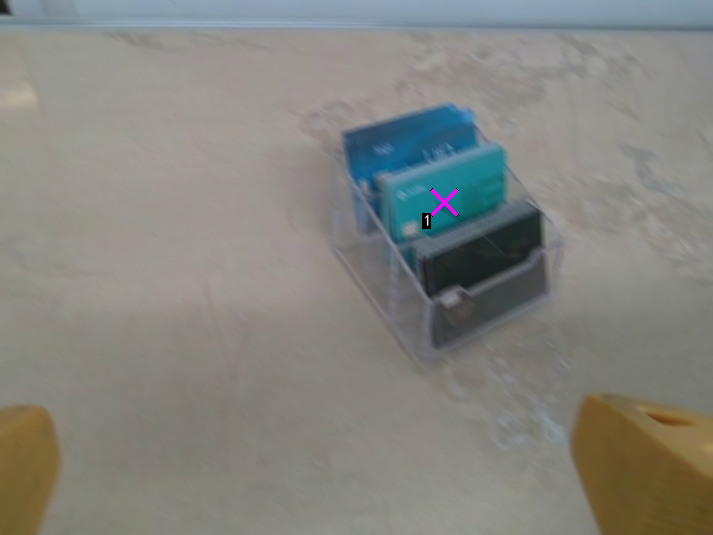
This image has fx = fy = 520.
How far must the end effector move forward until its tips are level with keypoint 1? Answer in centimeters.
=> About 20.9 centimeters.
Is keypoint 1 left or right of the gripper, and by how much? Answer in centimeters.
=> I'd say 7.8 centimeters to the right.
